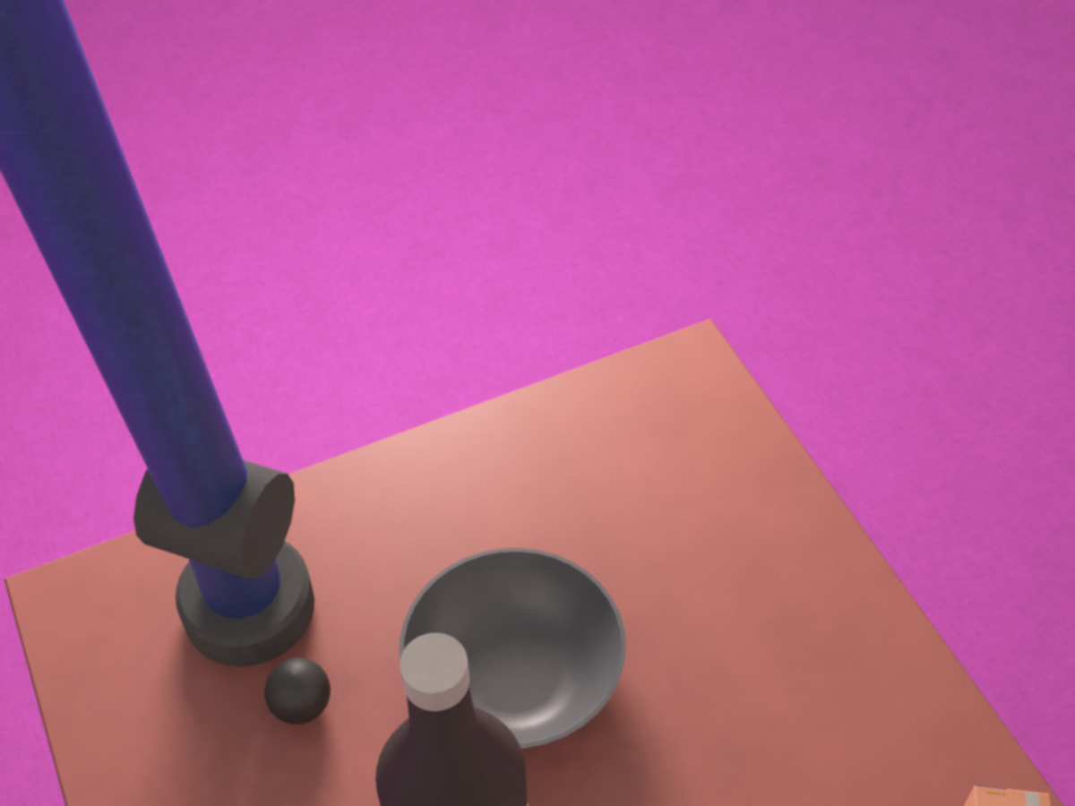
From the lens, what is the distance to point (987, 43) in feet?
8.418

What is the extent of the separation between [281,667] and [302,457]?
1.102 m

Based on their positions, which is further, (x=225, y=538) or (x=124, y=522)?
(x=124, y=522)

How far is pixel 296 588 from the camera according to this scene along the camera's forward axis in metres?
0.987

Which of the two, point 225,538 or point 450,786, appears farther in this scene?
point 225,538

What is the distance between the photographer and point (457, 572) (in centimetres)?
99.1

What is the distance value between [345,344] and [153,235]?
1.445 metres

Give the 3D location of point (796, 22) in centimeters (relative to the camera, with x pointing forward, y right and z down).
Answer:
(261.2, 46.2, -67.7)

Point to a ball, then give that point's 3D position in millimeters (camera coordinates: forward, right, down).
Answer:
[297, 690], at (934, -152, 183)

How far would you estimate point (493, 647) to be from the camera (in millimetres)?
991

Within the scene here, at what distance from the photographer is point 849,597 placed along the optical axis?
1.015m

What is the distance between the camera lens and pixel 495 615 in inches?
39.51

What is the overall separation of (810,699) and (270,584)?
1.194ft

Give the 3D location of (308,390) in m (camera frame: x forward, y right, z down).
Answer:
(2.106, -0.328, -0.019)

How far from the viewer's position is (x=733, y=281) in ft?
7.291

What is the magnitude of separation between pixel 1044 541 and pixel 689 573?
3.456 feet

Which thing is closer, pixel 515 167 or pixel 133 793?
pixel 133 793

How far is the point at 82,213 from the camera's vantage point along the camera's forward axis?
65.9cm
